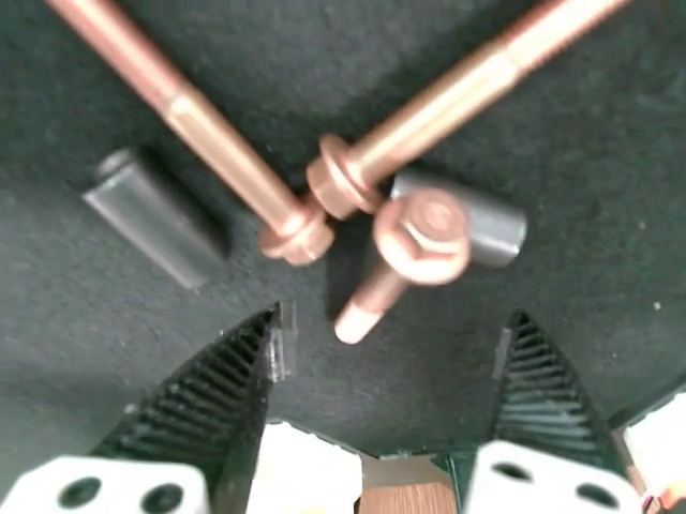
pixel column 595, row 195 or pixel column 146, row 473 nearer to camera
pixel column 146, row 473
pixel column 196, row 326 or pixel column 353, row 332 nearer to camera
pixel column 353, row 332
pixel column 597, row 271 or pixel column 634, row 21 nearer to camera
pixel column 634, row 21
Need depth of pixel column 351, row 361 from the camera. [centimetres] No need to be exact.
18
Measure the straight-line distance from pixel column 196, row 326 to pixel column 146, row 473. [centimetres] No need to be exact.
10
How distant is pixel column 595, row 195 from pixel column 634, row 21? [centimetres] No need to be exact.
4
